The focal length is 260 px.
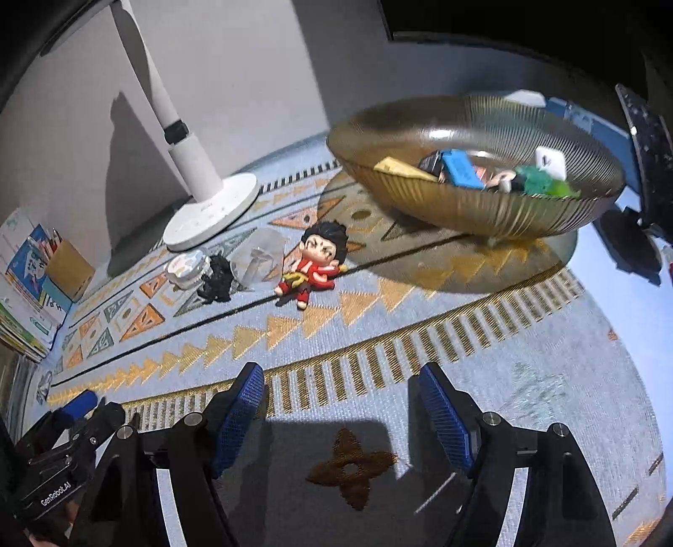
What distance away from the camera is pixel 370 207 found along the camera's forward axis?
229 millimetres

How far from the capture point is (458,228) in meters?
0.141

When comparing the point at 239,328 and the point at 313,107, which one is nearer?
the point at 239,328

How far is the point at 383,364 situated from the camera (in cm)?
13.6

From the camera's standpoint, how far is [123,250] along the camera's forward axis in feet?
1.250

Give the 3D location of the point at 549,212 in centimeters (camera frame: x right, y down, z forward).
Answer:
(10.2, -4.2, 9.0)

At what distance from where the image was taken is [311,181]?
294 mm

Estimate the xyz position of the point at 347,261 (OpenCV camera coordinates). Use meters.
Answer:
(0.006, -0.027, 0.192)

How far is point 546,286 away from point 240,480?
22.3cm

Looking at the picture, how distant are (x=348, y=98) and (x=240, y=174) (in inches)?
8.14

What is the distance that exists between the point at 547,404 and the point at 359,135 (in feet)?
0.896

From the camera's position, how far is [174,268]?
232 millimetres

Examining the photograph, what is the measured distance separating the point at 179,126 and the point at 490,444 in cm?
41.6

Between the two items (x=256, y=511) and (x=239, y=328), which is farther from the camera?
(x=239, y=328)

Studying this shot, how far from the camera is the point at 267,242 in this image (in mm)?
236

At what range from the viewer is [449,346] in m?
0.132

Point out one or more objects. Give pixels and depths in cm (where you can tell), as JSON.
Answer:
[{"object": "brown pencil holder", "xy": [70, 263]}, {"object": "black toy", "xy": [217, 276], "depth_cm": 19.9}, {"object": "ribbed amber glass bowl", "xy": [484, 211]}, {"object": "clear plastic capsule", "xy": [261, 261]}]

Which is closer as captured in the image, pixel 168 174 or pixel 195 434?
pixel 195 434
